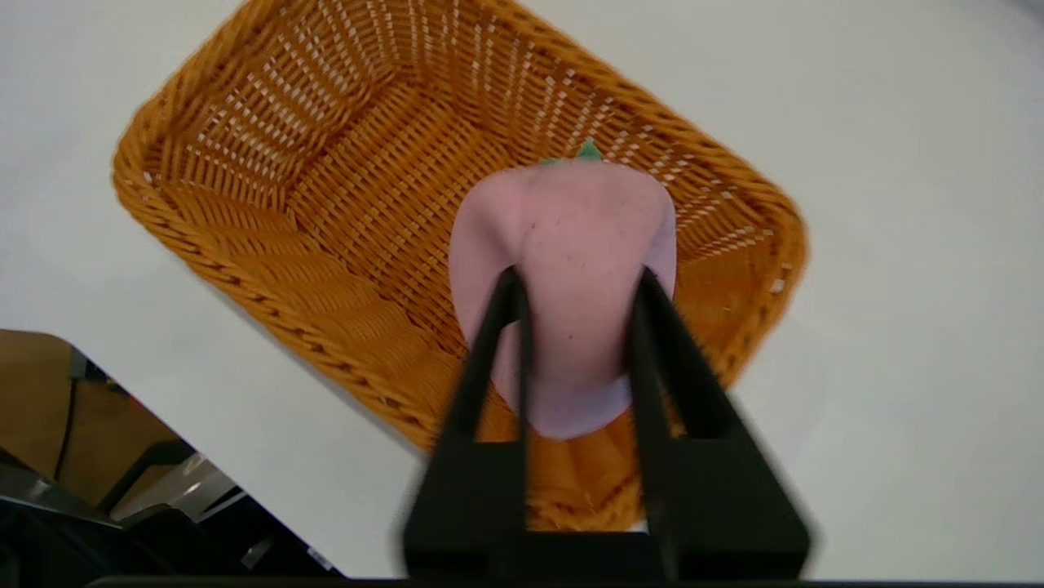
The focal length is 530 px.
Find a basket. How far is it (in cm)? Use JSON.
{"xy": [306, 152], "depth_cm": 35.1}
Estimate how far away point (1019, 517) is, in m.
0.331
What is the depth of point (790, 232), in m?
0.272
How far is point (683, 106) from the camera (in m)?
0.395
